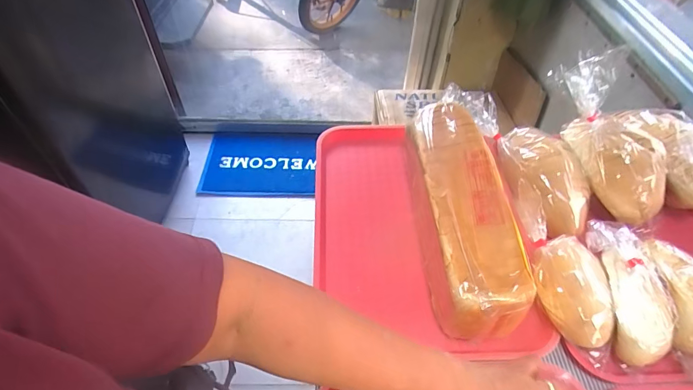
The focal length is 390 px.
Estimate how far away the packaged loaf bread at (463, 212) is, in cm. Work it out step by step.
Endpoints: (428, 103), (495, 338)
True size ~ 33.2 cm
Size in the image = sqrt((495 - 428)**2 + (338 - 103)**2) = 244 px
Distance = focal length * true size / size in the image = 390 * 33.2 / 244 = 53.1 cm
